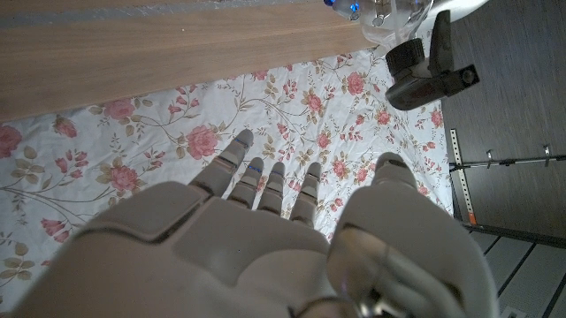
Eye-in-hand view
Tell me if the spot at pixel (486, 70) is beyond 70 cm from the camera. Yep.
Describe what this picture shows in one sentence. Your grey robotic hand reaches over a patterned cloth, with a light-brown surface along the upper left and clear items and a dark fitting near the top right.
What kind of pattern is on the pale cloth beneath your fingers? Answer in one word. Floral
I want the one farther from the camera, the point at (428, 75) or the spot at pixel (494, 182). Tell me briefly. Looks like the spot at pixel (494, 182).
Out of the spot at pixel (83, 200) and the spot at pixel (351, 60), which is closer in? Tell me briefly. The spot at pixel (83, 200), it seems.
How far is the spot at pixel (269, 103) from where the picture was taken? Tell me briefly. It's roughly 61.8 cm from the lens.
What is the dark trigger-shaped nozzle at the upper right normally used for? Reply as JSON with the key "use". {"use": "spraying liquid"}
